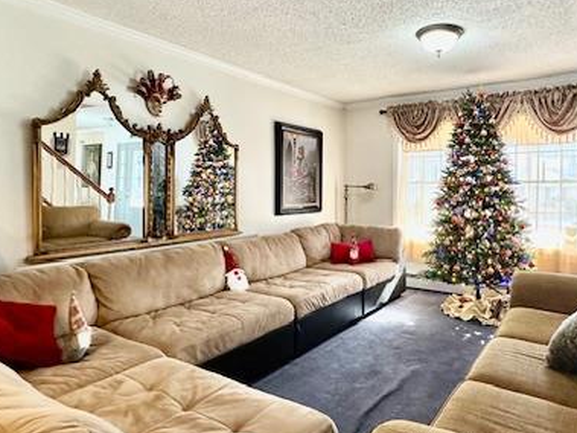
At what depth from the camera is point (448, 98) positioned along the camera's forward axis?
464 cm

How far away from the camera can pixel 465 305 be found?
3.90m

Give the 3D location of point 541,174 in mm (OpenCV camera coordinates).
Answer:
(2779, -460, 4016)

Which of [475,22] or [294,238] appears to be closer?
[475,22]

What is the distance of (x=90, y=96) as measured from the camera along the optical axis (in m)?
3.08

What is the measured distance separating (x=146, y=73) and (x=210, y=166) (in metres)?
0.91

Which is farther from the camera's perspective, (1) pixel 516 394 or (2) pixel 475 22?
(2) pixel 475 22

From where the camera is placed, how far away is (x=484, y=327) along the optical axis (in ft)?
11.5

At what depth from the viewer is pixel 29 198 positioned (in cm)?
287

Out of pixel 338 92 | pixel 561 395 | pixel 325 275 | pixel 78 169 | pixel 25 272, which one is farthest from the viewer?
pixel 338 92

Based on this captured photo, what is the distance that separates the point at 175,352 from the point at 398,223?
3.47 m

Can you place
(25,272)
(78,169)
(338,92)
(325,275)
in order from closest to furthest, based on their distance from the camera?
(25,272), (78,169), (325,275), (338,92)

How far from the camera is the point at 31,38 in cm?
282

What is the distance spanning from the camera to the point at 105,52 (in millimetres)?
3163

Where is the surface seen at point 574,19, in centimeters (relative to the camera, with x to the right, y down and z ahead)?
(202, -139, 250)

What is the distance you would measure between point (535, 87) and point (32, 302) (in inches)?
185

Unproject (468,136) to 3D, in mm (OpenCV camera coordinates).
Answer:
(1903, -843, 3962)

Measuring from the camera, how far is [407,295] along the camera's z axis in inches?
184

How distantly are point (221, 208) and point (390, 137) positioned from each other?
8.17ft

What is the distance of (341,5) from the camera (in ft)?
8.33

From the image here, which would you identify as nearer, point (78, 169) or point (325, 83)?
point (78, 169)

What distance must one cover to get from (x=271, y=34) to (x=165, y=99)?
3.27 feet

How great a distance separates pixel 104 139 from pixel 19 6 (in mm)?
902
